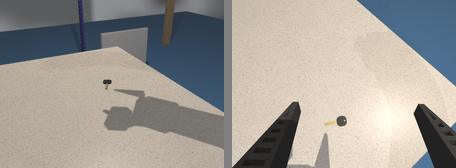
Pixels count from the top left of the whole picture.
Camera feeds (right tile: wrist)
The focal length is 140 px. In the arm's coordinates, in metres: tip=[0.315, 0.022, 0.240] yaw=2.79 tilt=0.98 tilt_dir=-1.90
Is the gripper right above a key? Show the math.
Key: at (338, 121)
Going straight down, the gripper lands at: (352, 122)
Error right in the picture: about -0.031 m
Error up in the picture: about 0.003 m
Picture right, in the arm's axes = (cos(yaw), sin(yaw)) = (cos(2.79), sin(2.79)) = (-0.939, 0.344)
Picture up, in the arm's axes = (-sin(yaw), cos(yaw)) = (-0.344, -0.939)
Move = error right * picture right + error up * picture up = -0.031 * (-0.939, 0.344) + 0.003 * (-0.344, -0.939) = (0.028, -0.013) m
Target = tip + move = (0.315, 0.022) + (0.028, -0.013) = (0.343, 0.009) m
Length of the move = sqrt(0.028^2 + (-0.013)^2) = 0.031 m
Lined up (within 0.02 m)? 0.031 >= 0.02, so no
